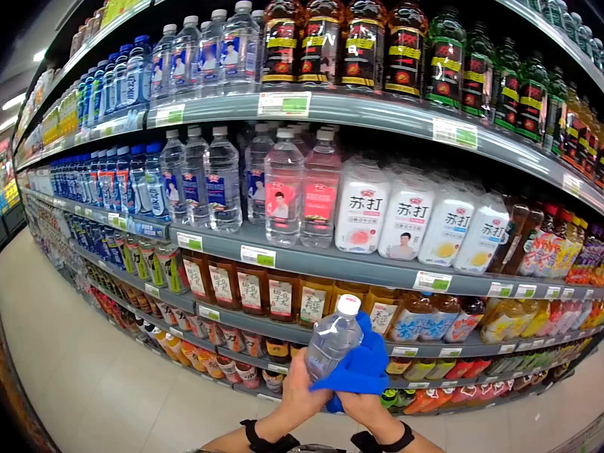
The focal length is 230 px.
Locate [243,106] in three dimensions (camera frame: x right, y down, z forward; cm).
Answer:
(-9.8, -19.3, 33.1)

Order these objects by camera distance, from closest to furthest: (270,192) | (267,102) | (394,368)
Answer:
(267,102) < (270,192) < (394,368)

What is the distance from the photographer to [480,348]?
0.519 m

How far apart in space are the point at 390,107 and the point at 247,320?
67.3 centimetres

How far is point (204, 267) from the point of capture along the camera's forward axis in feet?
1.973

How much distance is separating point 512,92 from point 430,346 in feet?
2.241

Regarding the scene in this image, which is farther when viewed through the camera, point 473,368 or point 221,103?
point 473,368

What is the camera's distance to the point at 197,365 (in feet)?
3.181

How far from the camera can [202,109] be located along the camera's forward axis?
348 millimetres

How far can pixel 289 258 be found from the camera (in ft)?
1.546

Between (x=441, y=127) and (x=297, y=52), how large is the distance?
0.861ft

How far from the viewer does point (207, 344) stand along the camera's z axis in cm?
85.5

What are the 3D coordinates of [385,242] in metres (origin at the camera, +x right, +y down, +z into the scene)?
(0.167, 0.031, 0.441)

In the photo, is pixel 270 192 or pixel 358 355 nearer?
pixel 358 355

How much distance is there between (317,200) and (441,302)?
0.418 metres

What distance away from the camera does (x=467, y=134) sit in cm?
27.0

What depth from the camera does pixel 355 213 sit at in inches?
16.54

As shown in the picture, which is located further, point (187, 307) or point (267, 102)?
point (187, 307)

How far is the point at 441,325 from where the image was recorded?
20.43 inches

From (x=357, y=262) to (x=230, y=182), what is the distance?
0.309 meters

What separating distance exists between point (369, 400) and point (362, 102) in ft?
1.432

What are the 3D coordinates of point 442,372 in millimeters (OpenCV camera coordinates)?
(532, 563, 637)

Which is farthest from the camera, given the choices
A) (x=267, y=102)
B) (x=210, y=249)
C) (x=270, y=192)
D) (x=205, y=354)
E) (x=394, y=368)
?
(x=205, y=354)
